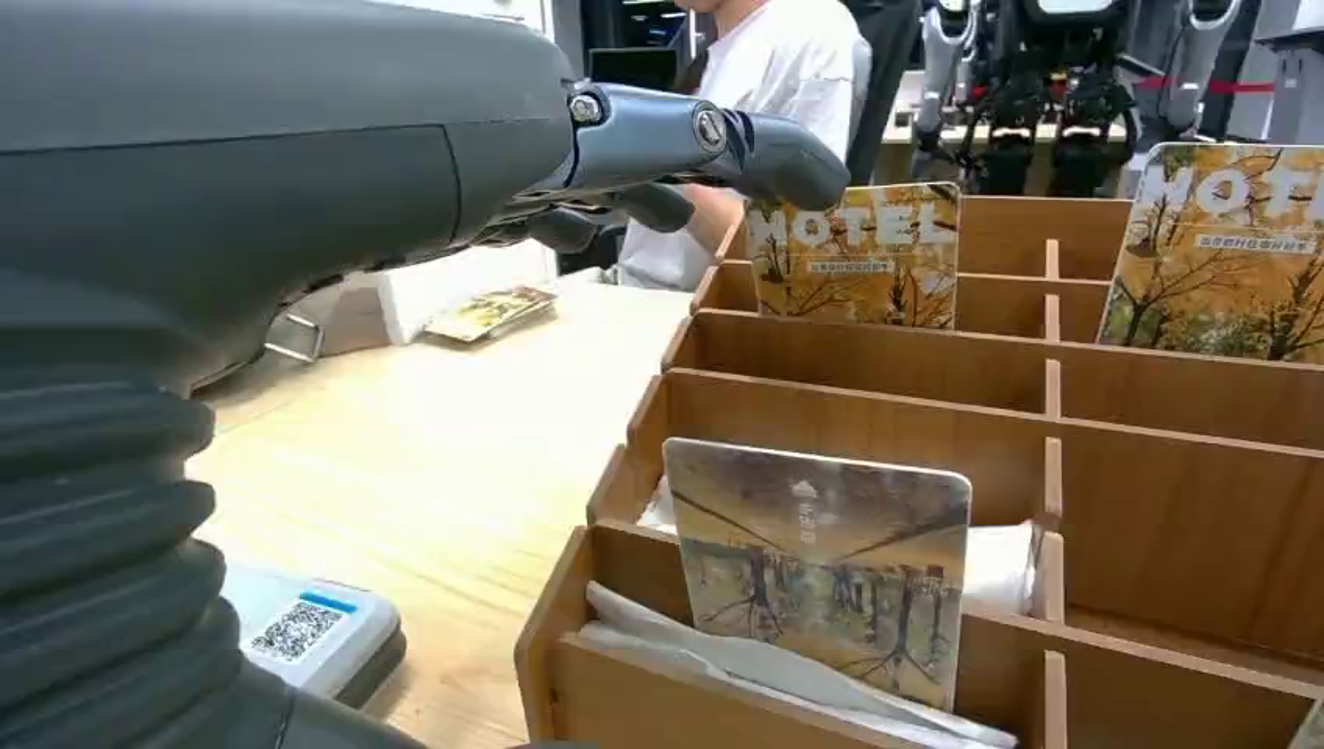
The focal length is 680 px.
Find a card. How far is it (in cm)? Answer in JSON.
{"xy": [820, 537], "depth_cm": 12.1}
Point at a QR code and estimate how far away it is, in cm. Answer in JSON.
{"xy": [305, 623], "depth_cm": 20.6}
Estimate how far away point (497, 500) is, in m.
0.320
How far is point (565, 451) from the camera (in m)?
0.365
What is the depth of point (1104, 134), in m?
1.911
